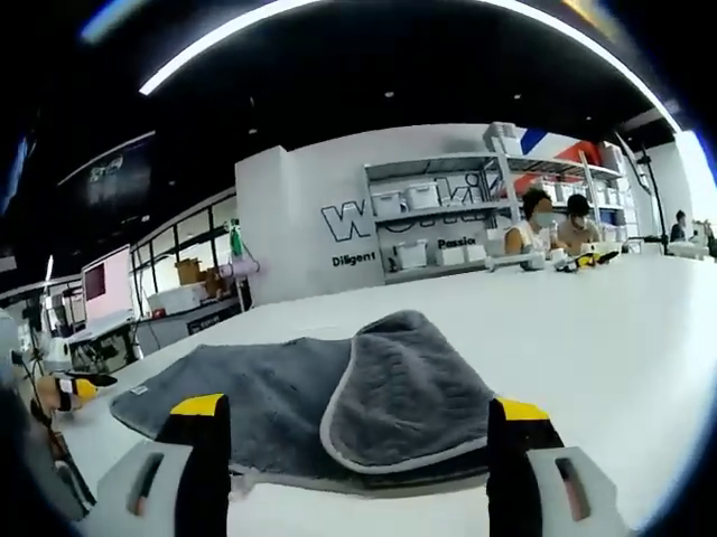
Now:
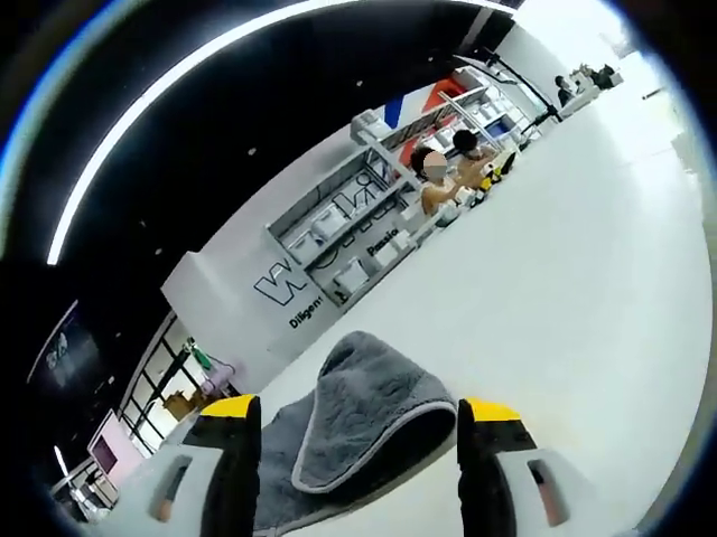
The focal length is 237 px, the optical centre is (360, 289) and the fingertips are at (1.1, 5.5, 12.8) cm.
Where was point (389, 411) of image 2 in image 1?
[451, 416]
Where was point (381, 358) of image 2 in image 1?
[445, 356]
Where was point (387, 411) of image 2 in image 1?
[446, 413]
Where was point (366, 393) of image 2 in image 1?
[425, 383]
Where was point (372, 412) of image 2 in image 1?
[427, 404]
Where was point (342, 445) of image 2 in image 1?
[386, 425]
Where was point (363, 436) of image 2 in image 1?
[415, 427]
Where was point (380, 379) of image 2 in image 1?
[441, 377]
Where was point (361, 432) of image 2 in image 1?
[412, 421]
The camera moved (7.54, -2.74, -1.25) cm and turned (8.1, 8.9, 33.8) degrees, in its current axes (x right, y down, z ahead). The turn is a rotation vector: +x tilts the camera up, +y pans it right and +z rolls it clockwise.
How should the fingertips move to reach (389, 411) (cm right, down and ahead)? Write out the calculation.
Same point in image 1: (451, 416)
Lens distortion: too large to triangulate
Depth ≈ 17.2 cm
Right of the camera ≈ 2.3 cm
Down from the camera ≈ 9.8 cm
From the fingertips = (right, down, depth) - fingertips = (2.3, 9.8, 17.2) - (1.1, 5.5, 12.8) = (1.2, 4.3, 4.4) cm
Between the fingers? no
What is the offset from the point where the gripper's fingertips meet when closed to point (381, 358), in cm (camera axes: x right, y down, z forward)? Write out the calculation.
Same point in image 1: (445, 356)
Lens distortion: too large to triangulate
Depth ≈ 28.7 cm
Right of the camera ≈ 2.7 cm
Down from the camera ≈ 8.7 cm
From the fingertips = (right, down, depth) - fingertips = (2.7, 8.7, 28.7) - (1.1, 5.5, 12.8) = (1.6, 3.2, 15.9) cm
Between the fingers? no
